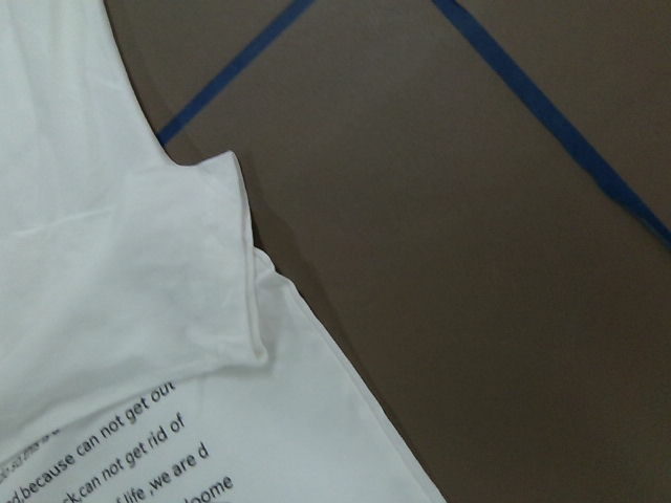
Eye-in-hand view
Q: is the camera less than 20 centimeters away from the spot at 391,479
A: no
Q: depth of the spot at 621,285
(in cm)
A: 22.9 centimeters
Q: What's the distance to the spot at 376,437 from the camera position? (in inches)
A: 10.3 inches
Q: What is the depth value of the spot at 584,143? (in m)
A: 0.237 meters
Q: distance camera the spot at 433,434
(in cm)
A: 25.3 centimeters
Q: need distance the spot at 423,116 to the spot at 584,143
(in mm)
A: 81 millimeters
